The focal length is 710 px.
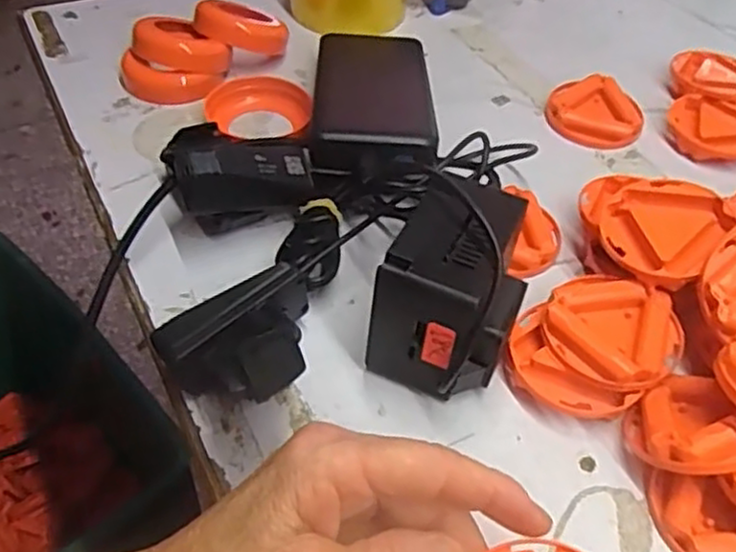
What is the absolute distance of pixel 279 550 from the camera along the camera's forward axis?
0.220m

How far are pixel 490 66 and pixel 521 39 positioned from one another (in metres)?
0.049

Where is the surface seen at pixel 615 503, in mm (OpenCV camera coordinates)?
(105, 97, 303)

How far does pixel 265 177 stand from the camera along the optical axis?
1.216 feet

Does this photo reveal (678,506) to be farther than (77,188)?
No

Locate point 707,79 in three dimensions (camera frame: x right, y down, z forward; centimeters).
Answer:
(24.0, -13.9, 50.3)

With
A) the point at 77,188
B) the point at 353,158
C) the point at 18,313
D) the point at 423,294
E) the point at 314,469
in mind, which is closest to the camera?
the point at 314,469

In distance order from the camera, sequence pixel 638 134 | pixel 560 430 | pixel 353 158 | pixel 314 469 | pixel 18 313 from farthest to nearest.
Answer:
1. pixel 18 313
2. pixel 638 134
3. pixel 353 158
4. pixel 560 430
5. pixel 314 469

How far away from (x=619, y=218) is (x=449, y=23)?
273mm

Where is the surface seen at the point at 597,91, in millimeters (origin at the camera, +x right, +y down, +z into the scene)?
(160, -129, 499)

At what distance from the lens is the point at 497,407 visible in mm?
332

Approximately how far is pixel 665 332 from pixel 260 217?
215 millimetres

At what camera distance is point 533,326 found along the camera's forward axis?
1.152 ft

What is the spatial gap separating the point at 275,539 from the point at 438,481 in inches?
2.18

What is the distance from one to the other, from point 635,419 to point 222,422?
7.42 inches

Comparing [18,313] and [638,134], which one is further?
[18,313]

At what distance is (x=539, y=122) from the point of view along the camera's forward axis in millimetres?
497

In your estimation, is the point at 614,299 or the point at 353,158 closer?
the point at 614,299

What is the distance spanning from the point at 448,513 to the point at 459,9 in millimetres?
453

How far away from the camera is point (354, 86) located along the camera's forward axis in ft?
1.469

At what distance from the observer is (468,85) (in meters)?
0.514

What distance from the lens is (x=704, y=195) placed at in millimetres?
365

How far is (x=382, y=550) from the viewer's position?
23.3 centimetres
